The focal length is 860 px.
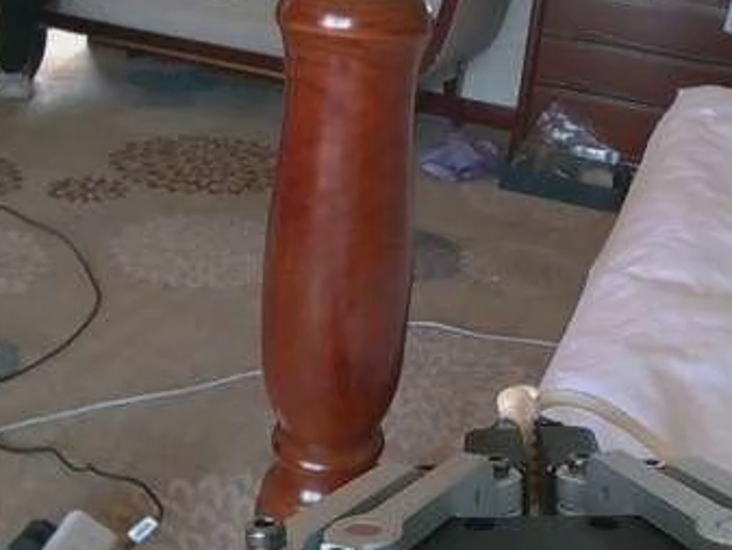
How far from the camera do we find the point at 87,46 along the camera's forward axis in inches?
159.06

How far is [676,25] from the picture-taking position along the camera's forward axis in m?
2.726

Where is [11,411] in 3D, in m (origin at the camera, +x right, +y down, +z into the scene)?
(-0.582, 0.227, 1.518)

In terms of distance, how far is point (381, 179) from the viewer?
519 mm

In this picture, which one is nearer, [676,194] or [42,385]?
[676,194]

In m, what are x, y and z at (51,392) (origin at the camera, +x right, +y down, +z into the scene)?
(-0.541, 0.203, 1.578)

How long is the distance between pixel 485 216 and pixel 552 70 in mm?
730

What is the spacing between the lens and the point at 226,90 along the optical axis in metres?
3.618

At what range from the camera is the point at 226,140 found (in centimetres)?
300.6

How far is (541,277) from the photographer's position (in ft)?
7.201

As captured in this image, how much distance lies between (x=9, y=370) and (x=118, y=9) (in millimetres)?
1997

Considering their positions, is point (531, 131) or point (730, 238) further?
point (531, 131)

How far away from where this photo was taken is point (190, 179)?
8.574 feet

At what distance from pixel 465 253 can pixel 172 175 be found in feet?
3.072

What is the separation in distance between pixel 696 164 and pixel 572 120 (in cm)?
199.0

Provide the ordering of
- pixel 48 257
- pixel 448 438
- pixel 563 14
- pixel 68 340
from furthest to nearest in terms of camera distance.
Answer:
pixel 563 14 > pixel 48 257 > pixel 68 340 > pixel 448 438

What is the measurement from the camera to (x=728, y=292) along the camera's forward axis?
0.661 metres

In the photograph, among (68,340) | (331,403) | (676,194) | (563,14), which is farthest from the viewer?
(563,14)

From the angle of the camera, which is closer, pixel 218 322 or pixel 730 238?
pixel 730 238

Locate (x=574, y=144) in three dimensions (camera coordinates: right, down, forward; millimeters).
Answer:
(731, -456, 2915)

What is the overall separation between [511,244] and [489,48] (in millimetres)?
1370

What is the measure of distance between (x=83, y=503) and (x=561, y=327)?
1082mm

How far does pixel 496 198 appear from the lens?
2.708 meters
